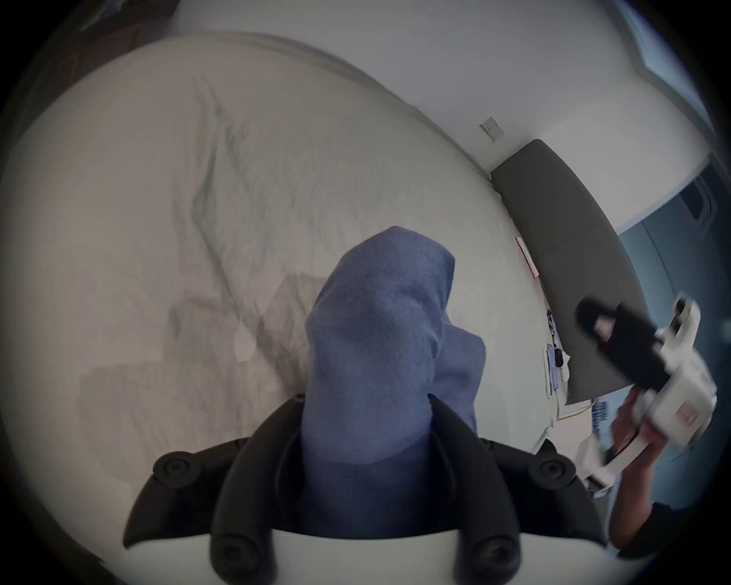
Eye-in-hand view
What's the depth to point x=526, y=147?
Answer:
around 1.055 m
How far back from the lens is point x=468, y=115?
Answer:
around 0.976 m
What is the Euclidean distance between point x=468, y=115 and point x=321, y=267?
Answer:
around 1.496 m
Is point x=336, y=229 more remote from the camera than point x=486, y=146?
Answer:
no
i need the depth for point x=188, y=202
Answer:
around 0.197 m
Distance of point x=477, y=130 from the lens?
Answer:
around 1.064 m
